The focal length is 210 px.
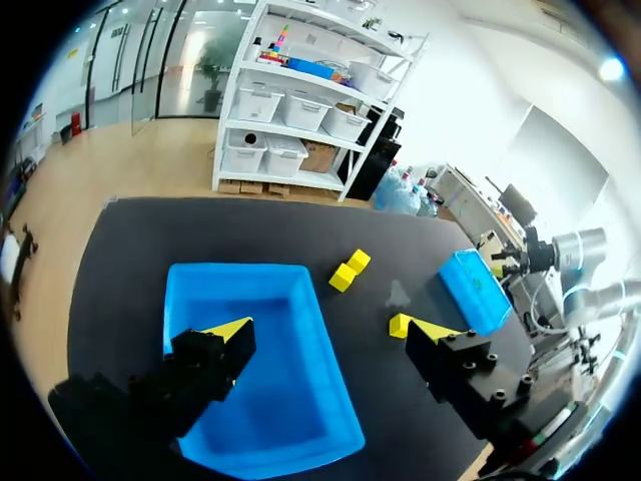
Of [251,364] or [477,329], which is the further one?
[477,329]

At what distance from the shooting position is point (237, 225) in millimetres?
352

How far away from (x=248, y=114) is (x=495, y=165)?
3859 mm

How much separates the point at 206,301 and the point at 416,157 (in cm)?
285.0

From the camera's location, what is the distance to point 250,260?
0.318 metres

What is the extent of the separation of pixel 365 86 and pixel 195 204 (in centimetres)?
137.5

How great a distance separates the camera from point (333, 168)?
1.915 meters

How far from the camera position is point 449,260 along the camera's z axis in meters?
0.468

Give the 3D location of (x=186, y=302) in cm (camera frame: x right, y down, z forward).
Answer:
(-18.6, 7.5, 22.1)

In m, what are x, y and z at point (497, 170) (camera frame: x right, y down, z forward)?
(2.871, -1.268, 2.615)

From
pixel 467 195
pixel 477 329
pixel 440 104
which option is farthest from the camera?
pixel 467 195

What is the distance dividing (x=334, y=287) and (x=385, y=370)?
16.2 cm

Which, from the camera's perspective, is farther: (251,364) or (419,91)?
(419,91)

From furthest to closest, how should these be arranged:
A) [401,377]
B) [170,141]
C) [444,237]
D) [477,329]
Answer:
[170,141] → [444,237] → [477,329] → [401,377]

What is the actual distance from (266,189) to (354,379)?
1.606 meters

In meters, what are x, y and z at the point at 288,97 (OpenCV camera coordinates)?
(-0.277, -0.986, 1.147)

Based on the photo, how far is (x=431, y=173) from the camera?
6.768ft

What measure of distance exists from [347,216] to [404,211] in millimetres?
1390

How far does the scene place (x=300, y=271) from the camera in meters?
0.257

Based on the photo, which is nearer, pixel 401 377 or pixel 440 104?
pixel 401 377

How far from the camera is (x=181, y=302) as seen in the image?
204mm

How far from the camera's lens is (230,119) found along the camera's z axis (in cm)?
106.4

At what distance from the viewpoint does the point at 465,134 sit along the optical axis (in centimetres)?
226.7
